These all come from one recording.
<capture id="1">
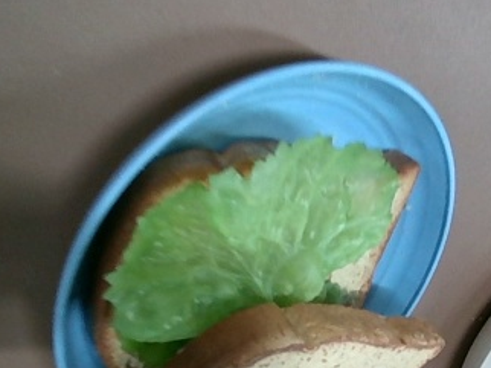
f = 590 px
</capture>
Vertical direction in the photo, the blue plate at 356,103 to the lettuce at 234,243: down.
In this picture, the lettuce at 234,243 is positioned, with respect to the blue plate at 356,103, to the left.
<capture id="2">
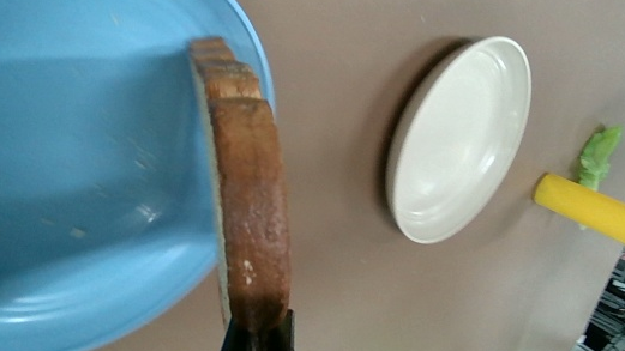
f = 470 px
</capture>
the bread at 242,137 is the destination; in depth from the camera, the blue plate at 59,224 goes closer
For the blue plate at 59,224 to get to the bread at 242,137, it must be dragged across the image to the right.
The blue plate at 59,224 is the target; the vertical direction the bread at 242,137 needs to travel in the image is down.
